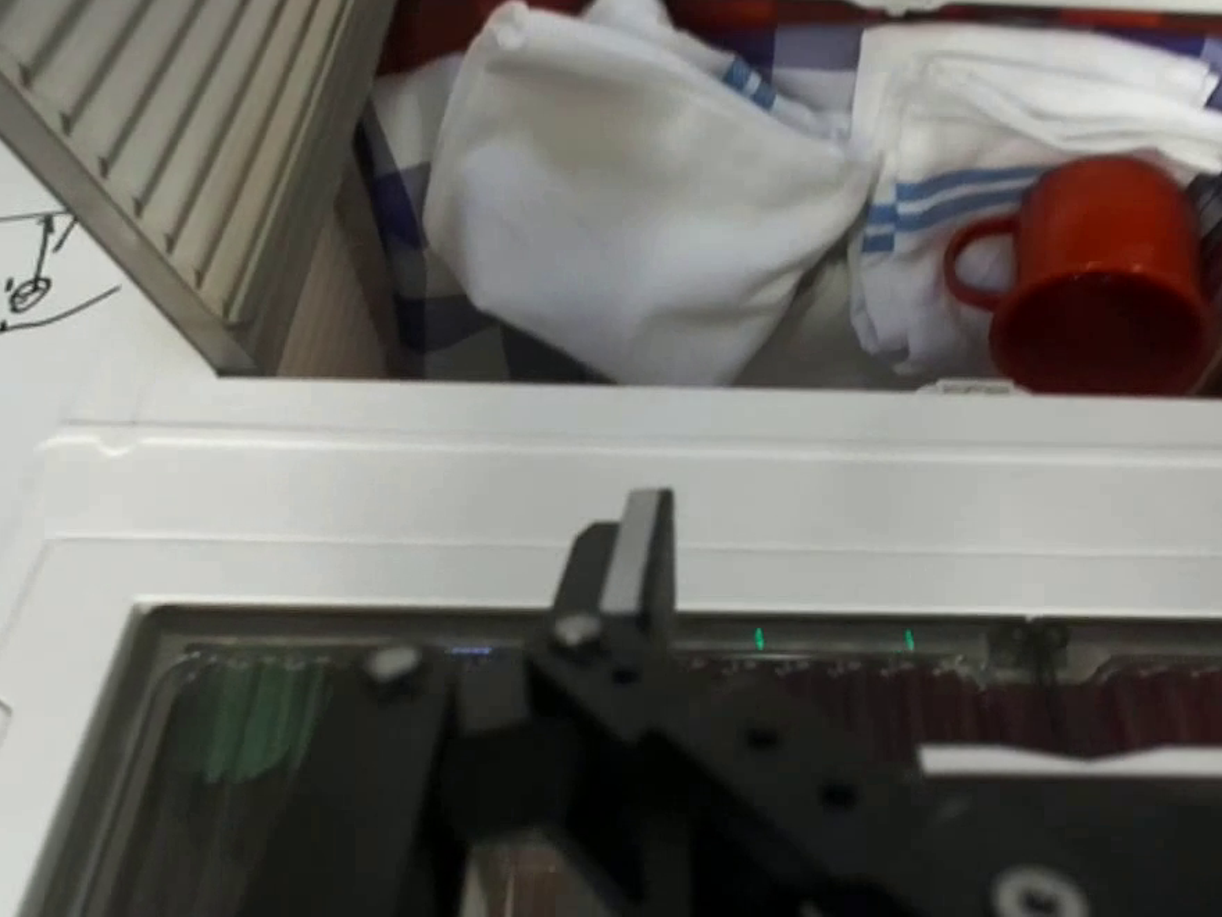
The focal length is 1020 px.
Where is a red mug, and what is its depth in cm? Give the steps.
Location: (1104, 321)
Opposite edges: (943, 275), (1199, 275)
Span in pixels = 1199 - 943 = 256 px
True span: about 10.5 cm
Distance = focal length * true span / span in pixels = 1020 * 10.5 / 256 = 41.8 cm
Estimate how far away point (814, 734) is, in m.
0.091
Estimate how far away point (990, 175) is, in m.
0.437
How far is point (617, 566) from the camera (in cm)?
13.5
